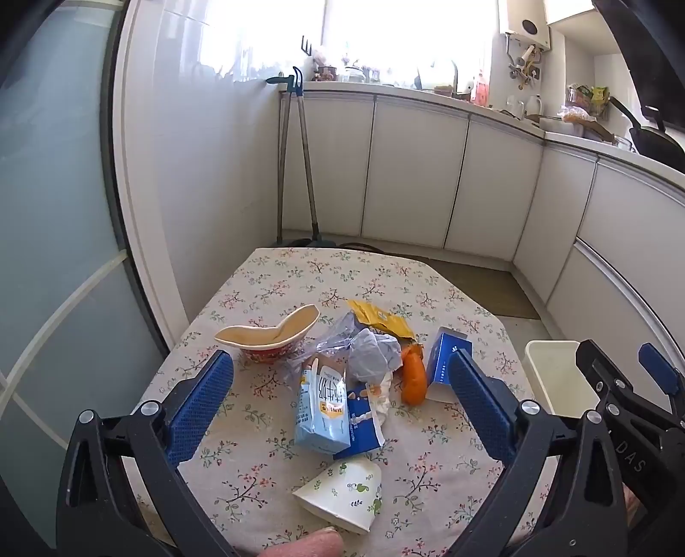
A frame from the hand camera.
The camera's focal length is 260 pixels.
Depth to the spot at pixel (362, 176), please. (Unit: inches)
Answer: It's 42.8 in away.
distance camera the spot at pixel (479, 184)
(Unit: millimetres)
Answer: That's 1018 mm.
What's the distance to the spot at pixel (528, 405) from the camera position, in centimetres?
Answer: 6.1 cm from the camera.
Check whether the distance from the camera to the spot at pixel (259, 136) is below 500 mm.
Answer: no
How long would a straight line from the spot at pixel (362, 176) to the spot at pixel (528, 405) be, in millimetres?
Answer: They're about 1135 mm apart.
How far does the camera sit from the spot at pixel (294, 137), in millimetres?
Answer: Maybe 1019 mm.
